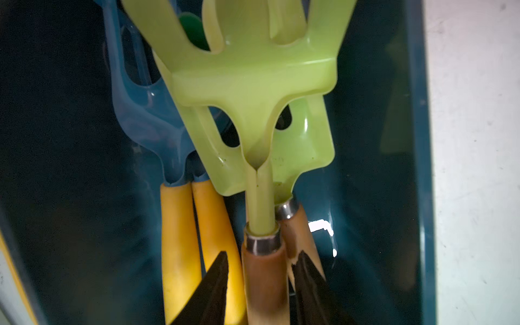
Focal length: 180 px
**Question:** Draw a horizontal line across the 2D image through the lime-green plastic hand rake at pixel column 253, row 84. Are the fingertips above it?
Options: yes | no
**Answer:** no

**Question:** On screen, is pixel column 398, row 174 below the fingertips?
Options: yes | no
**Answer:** no

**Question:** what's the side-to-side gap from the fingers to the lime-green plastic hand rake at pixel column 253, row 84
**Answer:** left: 0.3 centimetres

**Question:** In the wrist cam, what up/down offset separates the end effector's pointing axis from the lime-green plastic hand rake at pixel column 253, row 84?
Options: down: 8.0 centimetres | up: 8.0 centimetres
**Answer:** up: 8.0 centimetres

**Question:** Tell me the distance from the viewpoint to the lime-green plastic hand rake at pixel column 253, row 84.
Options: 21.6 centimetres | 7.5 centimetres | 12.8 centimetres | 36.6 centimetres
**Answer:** 7.5 centimetres

